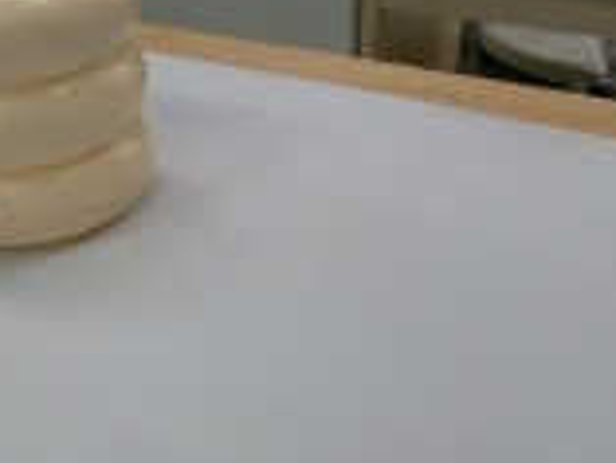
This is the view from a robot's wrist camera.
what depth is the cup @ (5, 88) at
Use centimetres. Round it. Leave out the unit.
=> 28
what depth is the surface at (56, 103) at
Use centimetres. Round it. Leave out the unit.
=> 29
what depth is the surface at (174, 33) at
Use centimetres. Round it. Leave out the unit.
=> 59
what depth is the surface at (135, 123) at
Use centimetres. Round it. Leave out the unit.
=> 33
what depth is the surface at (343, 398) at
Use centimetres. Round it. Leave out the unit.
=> 25
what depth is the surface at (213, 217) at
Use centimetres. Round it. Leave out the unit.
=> 34
